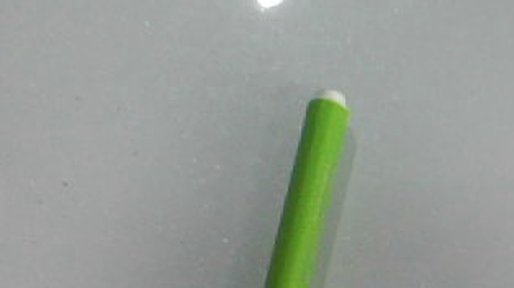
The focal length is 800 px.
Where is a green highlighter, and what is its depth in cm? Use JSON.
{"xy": [295, 257], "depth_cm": 29.0}
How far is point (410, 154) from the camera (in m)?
0.31
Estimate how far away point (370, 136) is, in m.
0.31
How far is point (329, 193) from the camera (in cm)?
30.4
